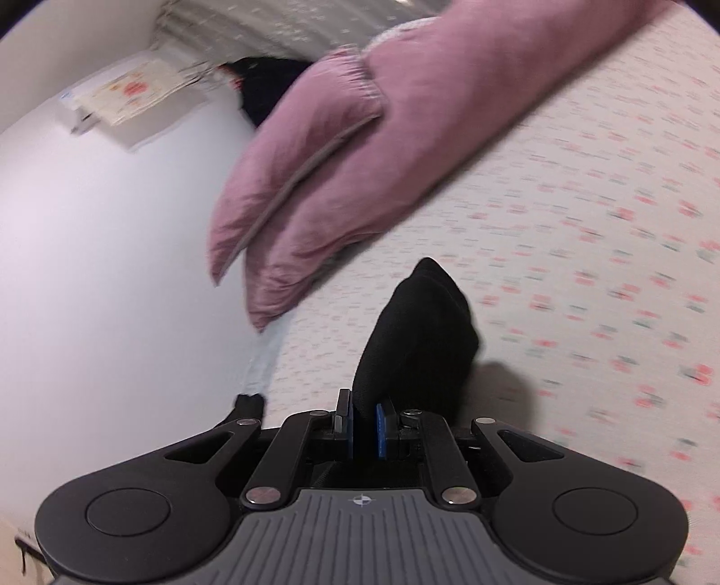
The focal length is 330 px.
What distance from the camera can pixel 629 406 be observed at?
0.485 ft

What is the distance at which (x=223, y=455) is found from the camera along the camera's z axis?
0.070m

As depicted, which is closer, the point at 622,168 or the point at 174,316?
the point at 622,168

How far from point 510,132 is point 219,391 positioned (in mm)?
1413

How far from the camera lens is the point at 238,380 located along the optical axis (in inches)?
56.06

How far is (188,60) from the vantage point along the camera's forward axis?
1.702 meters

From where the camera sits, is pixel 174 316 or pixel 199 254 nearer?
pixel 174 316

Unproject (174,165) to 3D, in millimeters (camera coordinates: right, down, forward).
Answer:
(-1092, -858, 1537)

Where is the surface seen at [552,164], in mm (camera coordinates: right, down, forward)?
(221, -180, 319)

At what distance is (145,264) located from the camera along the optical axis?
4.217 ft

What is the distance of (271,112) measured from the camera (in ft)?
5.945

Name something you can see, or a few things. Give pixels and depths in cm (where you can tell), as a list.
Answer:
- pants (419, 342)
- sheet (585, 225): 24.2 cm
- white wall (90, 270): 108.8 cm

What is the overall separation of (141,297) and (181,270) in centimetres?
24.3

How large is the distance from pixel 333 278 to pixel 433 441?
655 millimetres

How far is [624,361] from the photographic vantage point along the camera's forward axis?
0.165 metres

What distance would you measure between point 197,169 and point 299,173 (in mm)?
1440

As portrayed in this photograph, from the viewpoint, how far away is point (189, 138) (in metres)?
1.649
